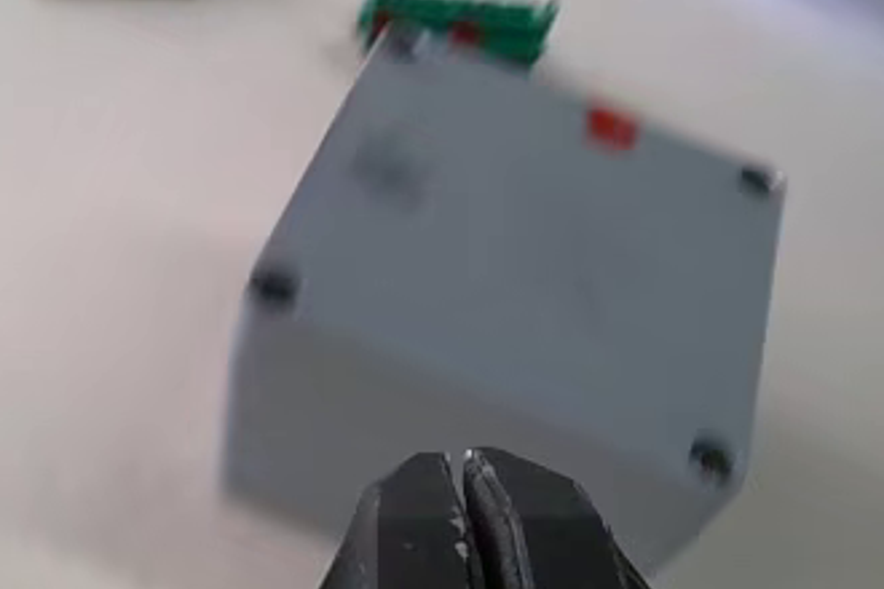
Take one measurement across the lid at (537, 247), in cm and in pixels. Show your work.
Physical size ≈ 7.7 cm
Endpoints: (315, 159), (763, 338)
Size in pixels = √((763 − 315)² + (338 − 159)²) = 482 px
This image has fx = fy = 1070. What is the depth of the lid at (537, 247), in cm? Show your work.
Depth = focal length × physical size ÷ size in pixels = 1070 × 7.7 ÷ 482 = 17.1 cm
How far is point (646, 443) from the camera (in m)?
0.15
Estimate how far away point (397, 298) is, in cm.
15.8
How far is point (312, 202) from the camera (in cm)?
16.6
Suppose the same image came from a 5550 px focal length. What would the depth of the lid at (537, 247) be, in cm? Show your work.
Depth = focal length × physical size ÷ size in pixels = 5550 × 7.7 ÷ 482 = 88.7 cm
